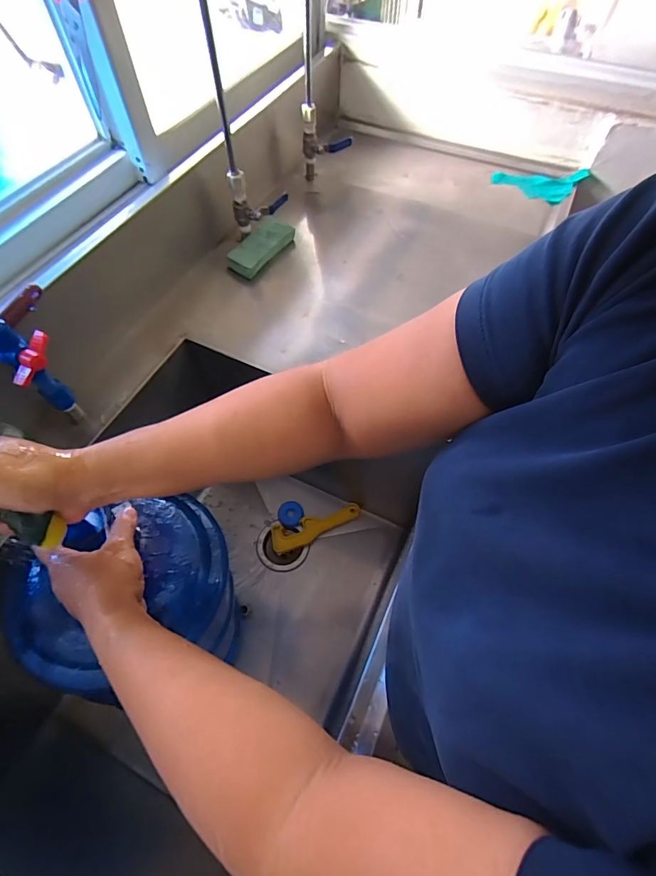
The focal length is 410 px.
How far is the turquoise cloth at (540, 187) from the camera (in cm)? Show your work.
Edges: (490, 179), (590, 176)
Physical span parallel to the image plane: about 22.2 cm
Apparent span = sqrt((590 - 490)^2 + (179 - 176)^2) = 100 px
Distance = focal length * physical span / apparent span = 410 * 22.2 / 100 = 91.0 cm
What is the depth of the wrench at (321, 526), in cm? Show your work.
Edges: (271, 541), (360, 511)
Physical span parallel to the image plane: about 21.0 cm
Apparent span = sqrt((360 - 271)^2 + (541 - 511)^2) = 94 px
Distance = focal length * physical span / apparent span = 410 * 21.0 / 94 = 91.6 cm
